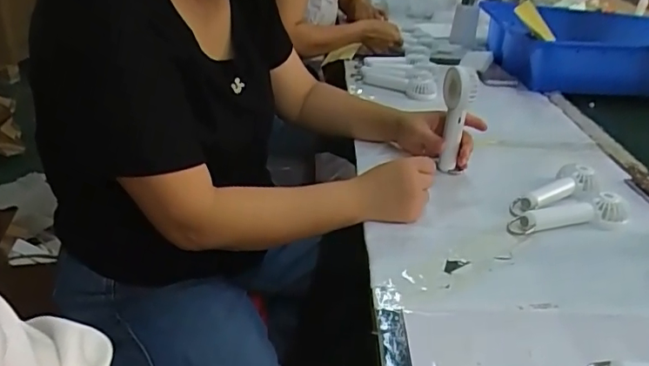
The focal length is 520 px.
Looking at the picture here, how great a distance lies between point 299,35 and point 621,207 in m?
0.723

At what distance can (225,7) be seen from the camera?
629 mm

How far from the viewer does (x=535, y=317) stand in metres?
0.498

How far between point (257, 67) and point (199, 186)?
0.231 m

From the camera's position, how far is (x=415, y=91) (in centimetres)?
100.4

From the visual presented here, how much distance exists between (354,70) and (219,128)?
545mm

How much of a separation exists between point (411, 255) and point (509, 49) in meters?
0.806

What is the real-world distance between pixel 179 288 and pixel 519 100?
73.3cm

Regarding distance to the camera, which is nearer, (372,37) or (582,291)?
(582,291)

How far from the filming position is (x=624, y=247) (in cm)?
60.7

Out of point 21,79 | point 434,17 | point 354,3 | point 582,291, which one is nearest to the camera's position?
point 582,291

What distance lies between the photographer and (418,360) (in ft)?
1.455

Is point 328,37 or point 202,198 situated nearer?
point 202,198

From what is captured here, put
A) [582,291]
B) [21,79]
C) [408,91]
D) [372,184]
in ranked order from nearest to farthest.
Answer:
[582,291] < [372,184] < [408,91] < [21,79]

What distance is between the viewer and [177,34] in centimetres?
57.8

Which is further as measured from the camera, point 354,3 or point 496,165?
point 354,3

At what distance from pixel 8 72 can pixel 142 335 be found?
213.0cm

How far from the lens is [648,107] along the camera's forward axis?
41.65 inches

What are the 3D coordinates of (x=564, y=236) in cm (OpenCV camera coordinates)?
(28.7, 6.4, 62.1)

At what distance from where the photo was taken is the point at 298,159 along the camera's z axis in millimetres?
1347

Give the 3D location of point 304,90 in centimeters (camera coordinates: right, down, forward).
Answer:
(-3.3, -15.1, 84.3)

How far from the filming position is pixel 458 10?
139.5cm

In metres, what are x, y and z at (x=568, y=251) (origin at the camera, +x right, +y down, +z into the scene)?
(0.281, 0.079, 0.597)
